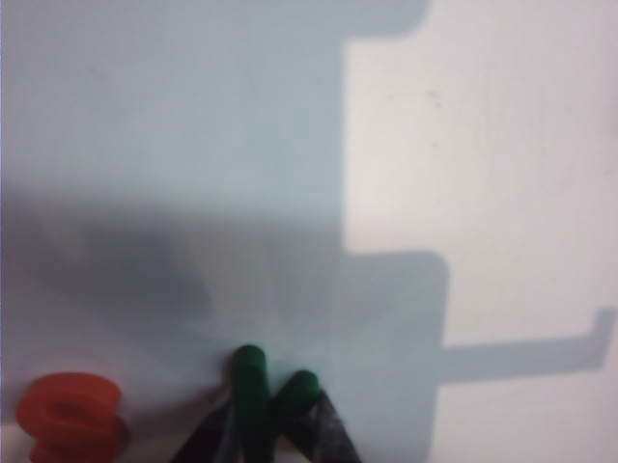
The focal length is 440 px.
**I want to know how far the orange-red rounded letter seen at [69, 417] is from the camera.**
Estimated at 3.4 inches.

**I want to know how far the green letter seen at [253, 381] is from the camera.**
Estimated at 3.4 inches.

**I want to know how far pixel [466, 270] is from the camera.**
Estimated at 3.6 inches.

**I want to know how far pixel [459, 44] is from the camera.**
Estimated at 2.9 inches.

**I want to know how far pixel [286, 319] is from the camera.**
Estimated at 3.6 inches.

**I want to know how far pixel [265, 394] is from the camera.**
Estimated at 3.4 inches.

